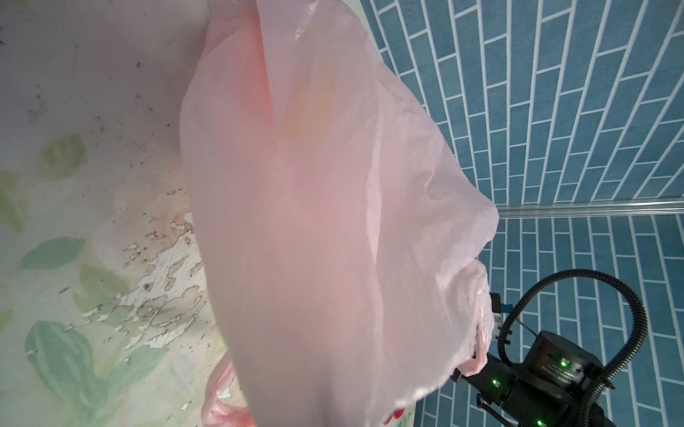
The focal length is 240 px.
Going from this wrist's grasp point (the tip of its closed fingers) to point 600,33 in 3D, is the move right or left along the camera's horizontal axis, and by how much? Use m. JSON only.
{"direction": "right", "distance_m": 0.444}

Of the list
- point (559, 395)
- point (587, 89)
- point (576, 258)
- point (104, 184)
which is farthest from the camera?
point (576, 258)

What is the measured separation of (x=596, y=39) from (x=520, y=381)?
538 millimetres

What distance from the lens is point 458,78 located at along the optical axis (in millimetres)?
522

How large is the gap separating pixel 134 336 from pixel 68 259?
64 millimetres

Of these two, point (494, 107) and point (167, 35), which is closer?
point (167, 35)

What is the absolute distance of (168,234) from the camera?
0.633 feet

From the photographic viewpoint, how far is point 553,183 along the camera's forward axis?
0.71 metres

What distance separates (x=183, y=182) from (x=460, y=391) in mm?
907

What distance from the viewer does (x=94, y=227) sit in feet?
0.52

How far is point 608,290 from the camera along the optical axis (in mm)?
660

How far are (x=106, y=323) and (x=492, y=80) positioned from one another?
2.300ft

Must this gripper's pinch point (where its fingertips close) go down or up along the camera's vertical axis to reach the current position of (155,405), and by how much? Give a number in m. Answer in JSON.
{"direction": "down", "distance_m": 0.074}

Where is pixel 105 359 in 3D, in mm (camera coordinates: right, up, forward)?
(-155, -80, 163)

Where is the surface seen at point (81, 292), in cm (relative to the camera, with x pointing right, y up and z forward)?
(-16.2, -3.5, 15.3)

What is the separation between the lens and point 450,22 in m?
0.44

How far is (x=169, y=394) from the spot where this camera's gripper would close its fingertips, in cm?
17.9

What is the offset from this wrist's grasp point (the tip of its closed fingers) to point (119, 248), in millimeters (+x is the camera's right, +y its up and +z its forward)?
(-149, 41, 74)

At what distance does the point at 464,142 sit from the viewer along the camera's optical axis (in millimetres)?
667

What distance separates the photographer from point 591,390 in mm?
270

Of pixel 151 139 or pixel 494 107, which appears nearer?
pixel 151 139

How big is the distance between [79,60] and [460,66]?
23.41 inches

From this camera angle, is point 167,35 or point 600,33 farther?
point 600,33

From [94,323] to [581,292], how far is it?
102.8cm

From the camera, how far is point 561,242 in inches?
29.88

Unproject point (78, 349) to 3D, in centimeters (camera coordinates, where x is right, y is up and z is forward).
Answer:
(-16.3, -6.9, 15.2)

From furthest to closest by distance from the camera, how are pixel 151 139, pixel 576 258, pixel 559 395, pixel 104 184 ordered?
pixel 576 258
pixel 559 395
pixel 151 139
pixel 104 184
